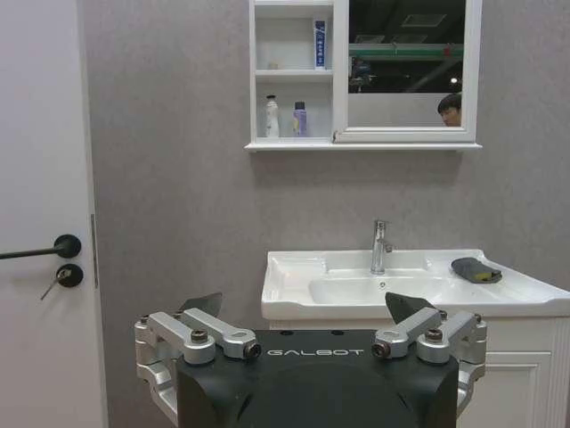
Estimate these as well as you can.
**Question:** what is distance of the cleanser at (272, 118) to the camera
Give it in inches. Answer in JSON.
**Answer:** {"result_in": 47.6}

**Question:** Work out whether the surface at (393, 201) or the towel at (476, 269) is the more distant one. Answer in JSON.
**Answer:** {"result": "surface at (393, 201)"}

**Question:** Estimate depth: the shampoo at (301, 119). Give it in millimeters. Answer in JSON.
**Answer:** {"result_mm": 1191}

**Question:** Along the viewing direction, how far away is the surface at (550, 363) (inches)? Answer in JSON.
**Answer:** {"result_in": 34.8}

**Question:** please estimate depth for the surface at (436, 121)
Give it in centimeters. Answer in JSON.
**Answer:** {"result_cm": 120.3}

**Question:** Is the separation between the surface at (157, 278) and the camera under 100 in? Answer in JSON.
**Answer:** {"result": true}

